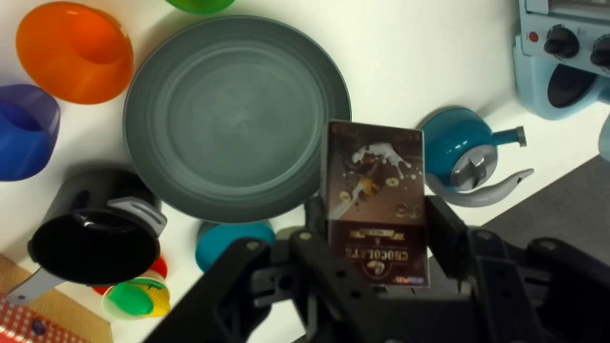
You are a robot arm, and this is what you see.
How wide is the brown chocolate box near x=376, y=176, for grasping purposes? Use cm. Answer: The brown chocolate box near x=376, y=176: about 4.4 centimeters.
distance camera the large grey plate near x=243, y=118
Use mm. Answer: 422 millimeters, roughly.
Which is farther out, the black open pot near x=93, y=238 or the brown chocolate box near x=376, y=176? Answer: That's the black open pot.
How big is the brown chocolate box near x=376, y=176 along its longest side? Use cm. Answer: About 7.0 centimeters, I think.
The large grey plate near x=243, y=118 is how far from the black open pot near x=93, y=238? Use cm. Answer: Close to 23.3 centimeters.
